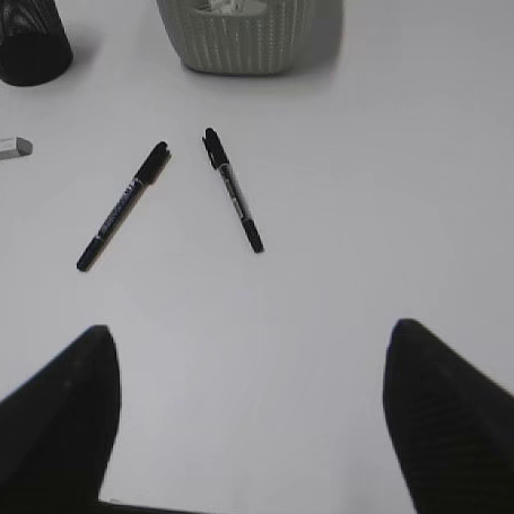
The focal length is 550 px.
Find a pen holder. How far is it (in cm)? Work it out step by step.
Location: (255, 44)
Edges: (170, 37), (304, 37)
Apparent size = 304 - 170 = 134 px
Physical size ~ 12.3 cm
Distance from the camera = focal length * physical size / apparent size = 550 * 12.3 / 134 = 50.5 cm
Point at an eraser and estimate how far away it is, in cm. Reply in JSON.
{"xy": [7, 147], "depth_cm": 47.7}
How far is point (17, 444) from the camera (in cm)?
7.6
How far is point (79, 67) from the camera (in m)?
0.55
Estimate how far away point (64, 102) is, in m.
0.53
